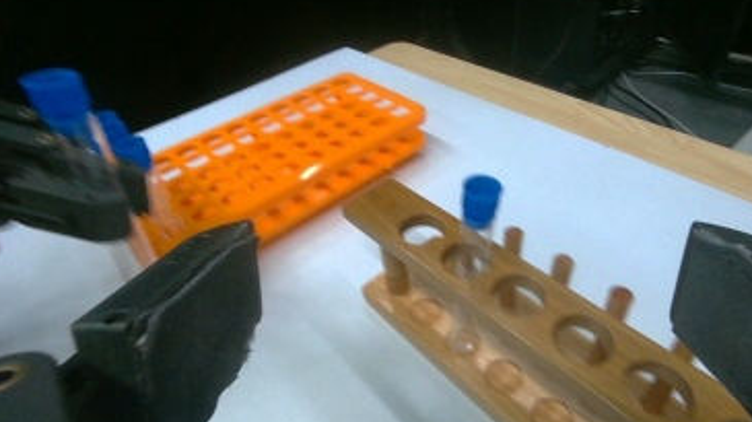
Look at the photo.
Measured against the orange rack near (264, 169), the blue cap near (483, 188) falls to the right in the image.
In the image, the wooden six-hole tube stand near (598, 396) is, relative to the blue cap near (483, 188), on the right.
toward the blue cap near (483, 188), the camera-relative depth direction for the orange rack near (264, 169): closer
the depth move for the orange rack near (264, 169) to reach the wooden six-hole tube stand near (598, 396), relative to the camera, is closer
Sliding the blue cap near (483, 188) over to the wooden six-hole tube stand near (598, 396) would move it in the image in this vertical direction: down.
